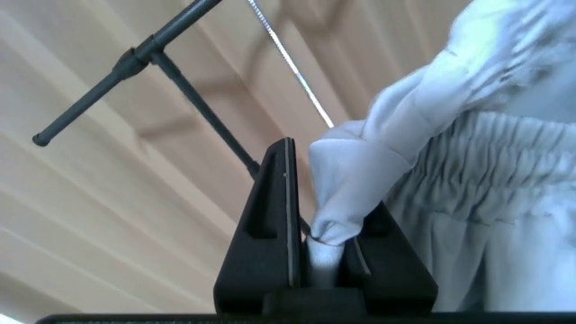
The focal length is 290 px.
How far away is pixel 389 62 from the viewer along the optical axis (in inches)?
26.85

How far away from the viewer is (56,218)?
87.6 cm

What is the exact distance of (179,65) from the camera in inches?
26.87

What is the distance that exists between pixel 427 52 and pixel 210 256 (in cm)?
93.1

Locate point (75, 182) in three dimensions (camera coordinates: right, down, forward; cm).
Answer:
(-59.2, 5.9, 83.5)

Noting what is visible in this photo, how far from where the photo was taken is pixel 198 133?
0.79 m

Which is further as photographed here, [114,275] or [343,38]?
[114,275]

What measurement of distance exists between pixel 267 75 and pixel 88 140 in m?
0.51

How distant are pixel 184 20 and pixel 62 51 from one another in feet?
1.14

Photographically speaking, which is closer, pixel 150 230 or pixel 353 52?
pixel 353 52

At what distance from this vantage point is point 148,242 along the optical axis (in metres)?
0.99

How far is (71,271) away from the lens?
3.207 ft

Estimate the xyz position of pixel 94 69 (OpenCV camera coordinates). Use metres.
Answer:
(-0.420, -0.207, 0.655)

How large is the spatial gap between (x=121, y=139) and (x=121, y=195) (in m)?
0.20

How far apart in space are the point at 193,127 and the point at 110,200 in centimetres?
36.1

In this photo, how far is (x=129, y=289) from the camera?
108.2cm

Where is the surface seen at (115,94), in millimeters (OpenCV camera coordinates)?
(-399, -162, 699)

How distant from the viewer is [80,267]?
3.222 feet

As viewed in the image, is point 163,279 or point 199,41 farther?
point 163,279

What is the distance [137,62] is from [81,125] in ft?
1.18

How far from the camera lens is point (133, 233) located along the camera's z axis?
3.153 ft
